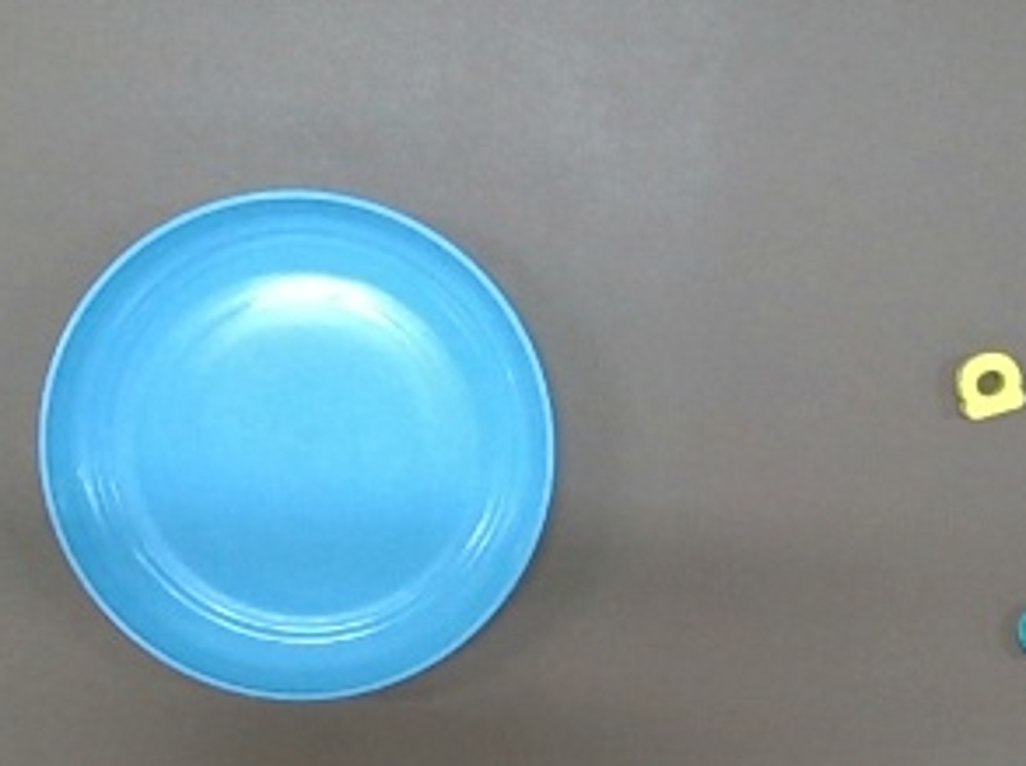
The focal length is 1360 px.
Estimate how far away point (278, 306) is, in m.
0.53
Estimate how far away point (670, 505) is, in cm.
55.0
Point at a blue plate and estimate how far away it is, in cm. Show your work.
Position in the image: (295, 403)
Edges: (43, 445), (551, 445)
Size in pixels = 551 - 43 = 508 px
True size: about 19.5 cm
Depth = focal length * true size / size in pixels = 1360 * 19.5 / 508 = 52.2 cm
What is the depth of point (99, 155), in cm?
53.1
